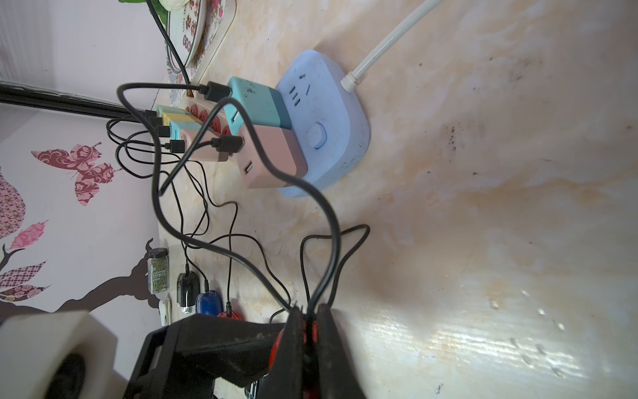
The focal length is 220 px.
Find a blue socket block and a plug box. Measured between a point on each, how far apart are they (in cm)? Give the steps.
Blue socket block: at (331, 128), depth ~ 16.6 cm
Plug box: at (277, 139), depth ~ 17.4 cm
Gap across the image ~ 4.1 cm
Depth gap = 17.4 - 16.6 = 0.8 cm
Straight-line distance = sqrt(gap across the image**2 + depth gap**2) = sqrt(4.1**2 + 0.8**2) = 4.2 cm
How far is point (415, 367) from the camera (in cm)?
15.7
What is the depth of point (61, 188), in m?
0.63
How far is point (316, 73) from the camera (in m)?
0.17
